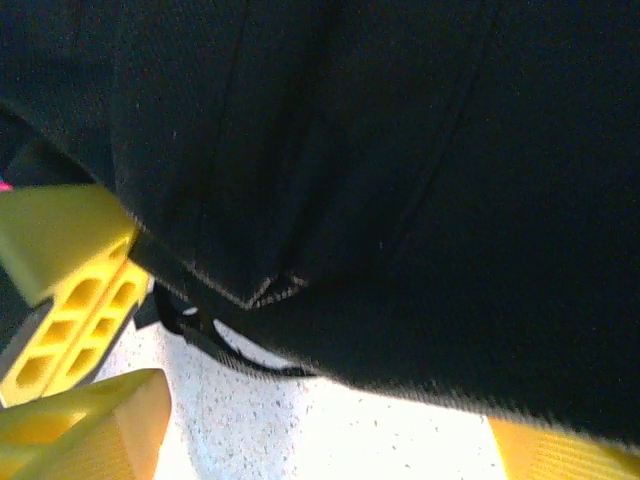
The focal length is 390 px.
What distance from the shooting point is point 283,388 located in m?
0.253

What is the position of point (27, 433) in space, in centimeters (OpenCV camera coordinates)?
(-5.3, 3.4, 7.0)

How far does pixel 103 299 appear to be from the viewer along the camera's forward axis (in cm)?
11.4

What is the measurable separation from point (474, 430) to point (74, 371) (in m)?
0.167

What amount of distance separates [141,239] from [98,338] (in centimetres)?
3.6

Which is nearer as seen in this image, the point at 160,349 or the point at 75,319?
the point at 75,319

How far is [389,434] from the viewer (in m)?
0.210

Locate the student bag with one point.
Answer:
(400, 140)

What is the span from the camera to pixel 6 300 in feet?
0.303

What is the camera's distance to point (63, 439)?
6.2 centimetres

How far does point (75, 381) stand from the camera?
120 millimetres

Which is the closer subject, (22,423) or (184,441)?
(22,423)

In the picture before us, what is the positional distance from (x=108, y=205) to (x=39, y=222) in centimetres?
1.8

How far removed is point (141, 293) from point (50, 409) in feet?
0.208

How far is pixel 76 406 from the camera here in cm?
7.3

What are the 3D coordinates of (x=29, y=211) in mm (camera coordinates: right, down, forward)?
(-75, -8, 100)

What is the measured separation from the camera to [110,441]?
0.071m

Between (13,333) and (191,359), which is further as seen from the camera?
(191,359)
